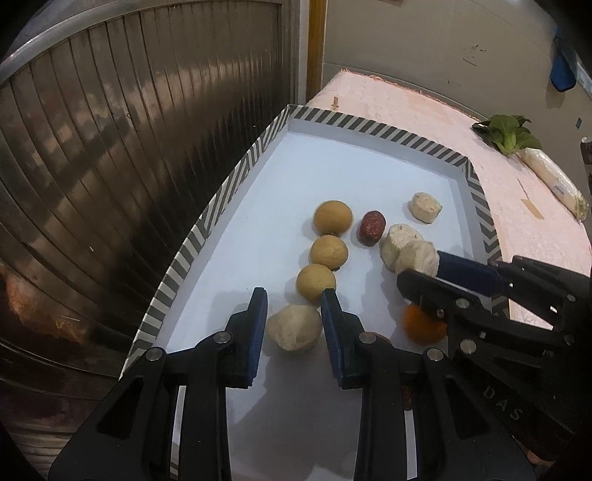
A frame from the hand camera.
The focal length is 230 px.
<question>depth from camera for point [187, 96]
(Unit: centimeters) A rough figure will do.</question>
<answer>24 cm.</answer>
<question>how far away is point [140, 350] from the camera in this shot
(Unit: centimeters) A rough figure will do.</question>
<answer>9 cm.</answer>
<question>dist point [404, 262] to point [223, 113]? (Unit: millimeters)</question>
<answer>367 mm.</answer>
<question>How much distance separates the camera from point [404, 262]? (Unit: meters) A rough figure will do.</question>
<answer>0.13 m.</answer>
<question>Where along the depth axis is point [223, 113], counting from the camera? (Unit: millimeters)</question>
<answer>336 mm.</answer>
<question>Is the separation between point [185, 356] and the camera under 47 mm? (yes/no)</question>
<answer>No.</answer>
